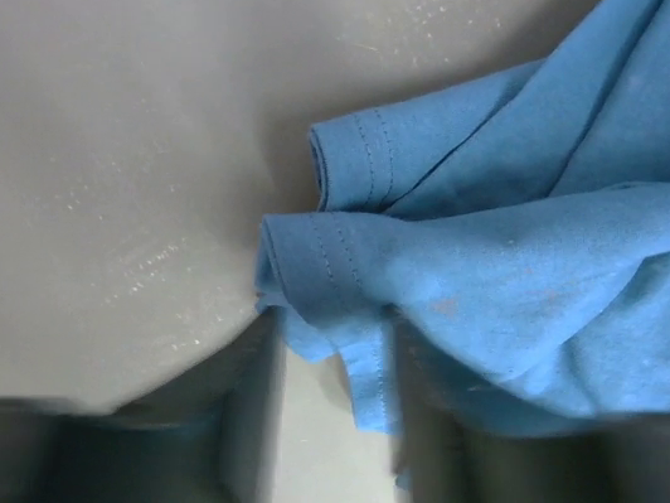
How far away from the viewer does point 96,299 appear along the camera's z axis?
0.528ft

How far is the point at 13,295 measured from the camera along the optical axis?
0.510ft

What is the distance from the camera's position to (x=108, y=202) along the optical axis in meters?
0.149

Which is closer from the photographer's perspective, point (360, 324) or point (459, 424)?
point (459, 424)

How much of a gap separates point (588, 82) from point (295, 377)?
5.52 inches

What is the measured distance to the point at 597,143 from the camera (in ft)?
0.480

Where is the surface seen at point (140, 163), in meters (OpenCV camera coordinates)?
(-0.058, -0.026, 0.146)

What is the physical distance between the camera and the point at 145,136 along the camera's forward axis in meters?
0.143

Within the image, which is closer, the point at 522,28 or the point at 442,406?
the point at 442,406

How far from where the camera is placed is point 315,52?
0.464ft

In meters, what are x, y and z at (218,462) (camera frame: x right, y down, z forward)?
(-0.018, 0.033, 0.076)

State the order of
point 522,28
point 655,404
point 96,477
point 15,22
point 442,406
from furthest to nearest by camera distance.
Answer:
point 655,404, point 522,28, point 15,22, point 442,406, point 96,477

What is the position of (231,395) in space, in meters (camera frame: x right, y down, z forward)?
(-0.018, 0.025, 0.084)

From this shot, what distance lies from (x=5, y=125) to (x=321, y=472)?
0.577ft

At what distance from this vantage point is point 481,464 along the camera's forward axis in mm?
55

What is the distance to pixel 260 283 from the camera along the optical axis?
0.516 ft

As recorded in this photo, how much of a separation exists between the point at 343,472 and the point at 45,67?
18.9 cm

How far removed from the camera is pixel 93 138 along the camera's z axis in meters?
0.140

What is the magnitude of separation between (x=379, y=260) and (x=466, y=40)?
73mm

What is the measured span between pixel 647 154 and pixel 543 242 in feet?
0.155

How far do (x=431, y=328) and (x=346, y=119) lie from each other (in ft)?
0.219

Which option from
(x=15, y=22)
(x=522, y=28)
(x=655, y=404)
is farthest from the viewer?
(x=655, y=404)

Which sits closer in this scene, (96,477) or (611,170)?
(96,477)
